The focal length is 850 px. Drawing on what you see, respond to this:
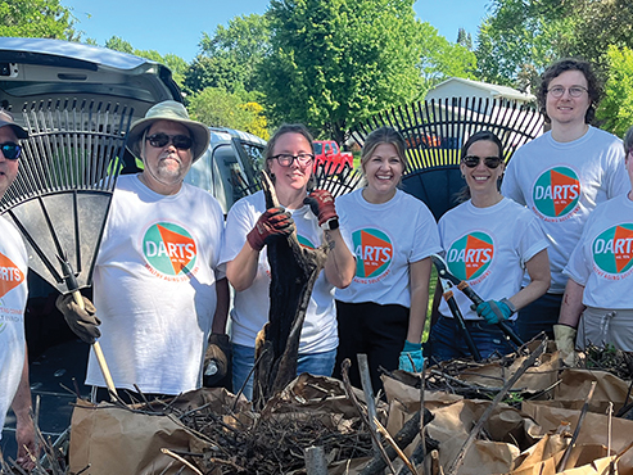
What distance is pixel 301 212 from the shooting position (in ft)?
10.7

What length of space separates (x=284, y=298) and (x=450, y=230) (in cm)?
93

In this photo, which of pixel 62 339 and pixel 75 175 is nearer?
pixel 75 175

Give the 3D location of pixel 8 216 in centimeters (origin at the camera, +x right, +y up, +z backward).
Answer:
(-98, 6, -270)

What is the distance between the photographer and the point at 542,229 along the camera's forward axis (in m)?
3.63

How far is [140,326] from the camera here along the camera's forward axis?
2.87 metres

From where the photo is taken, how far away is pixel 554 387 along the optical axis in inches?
95.0

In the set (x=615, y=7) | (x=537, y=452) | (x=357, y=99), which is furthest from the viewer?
(x=357, y=99)

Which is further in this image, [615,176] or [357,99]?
[357,99]

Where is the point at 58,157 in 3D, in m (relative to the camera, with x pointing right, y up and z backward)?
(-1.00, 0.30, -3.30)

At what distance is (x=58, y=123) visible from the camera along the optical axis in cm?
351

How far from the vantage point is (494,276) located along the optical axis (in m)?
3.49

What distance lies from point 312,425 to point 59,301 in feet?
3.30

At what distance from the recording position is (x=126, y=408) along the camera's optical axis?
87.0 inches

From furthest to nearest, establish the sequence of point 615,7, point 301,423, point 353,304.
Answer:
point 615,7
point 353,304
point 301,423

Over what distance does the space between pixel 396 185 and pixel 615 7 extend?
29.7 m

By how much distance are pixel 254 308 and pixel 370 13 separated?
3937 cm

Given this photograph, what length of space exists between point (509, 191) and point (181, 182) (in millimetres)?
1555

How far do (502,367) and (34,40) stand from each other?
304cm

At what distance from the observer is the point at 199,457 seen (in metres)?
2.08

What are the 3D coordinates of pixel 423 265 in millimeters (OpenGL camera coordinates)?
(429, -117, -3453)

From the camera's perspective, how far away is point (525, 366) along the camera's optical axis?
204 centimetres

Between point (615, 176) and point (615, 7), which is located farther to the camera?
point (615, 7)
